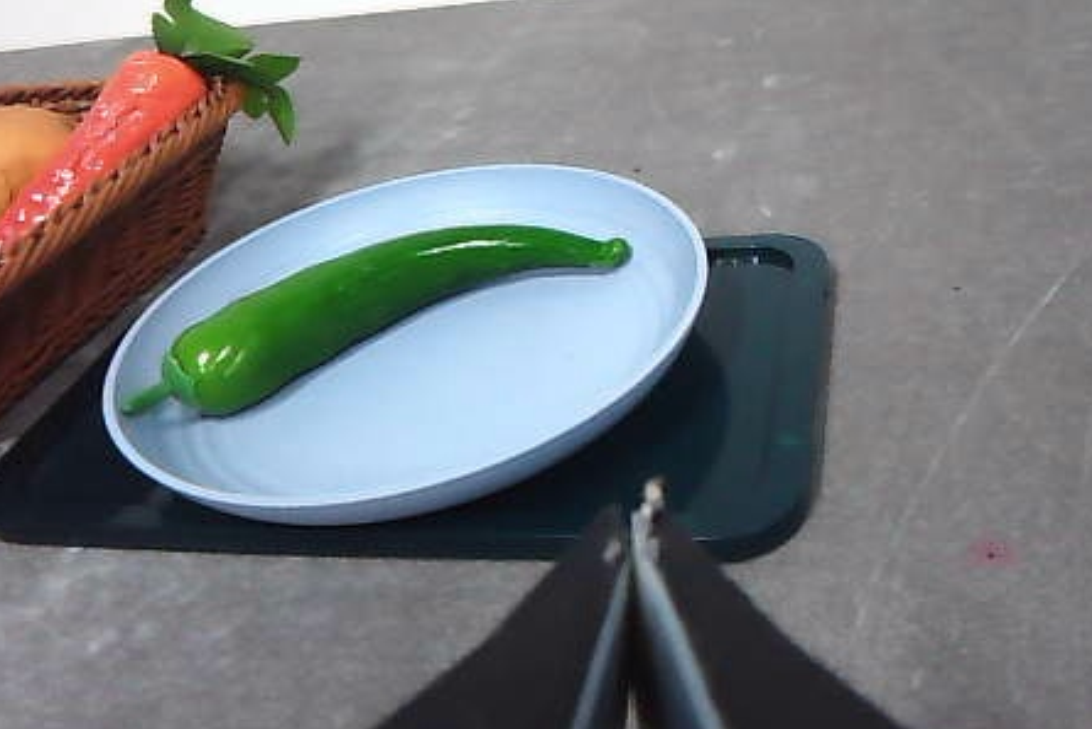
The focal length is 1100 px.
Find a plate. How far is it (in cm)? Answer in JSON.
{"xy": [501, 376], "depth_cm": 36.5}
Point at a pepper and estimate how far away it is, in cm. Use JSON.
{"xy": [295, 325], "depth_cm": 37.0}
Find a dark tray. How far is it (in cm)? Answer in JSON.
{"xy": [725, 430], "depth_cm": 32.9}
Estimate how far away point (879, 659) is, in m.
0.256
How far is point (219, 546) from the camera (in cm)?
32.4
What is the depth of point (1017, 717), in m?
0.238
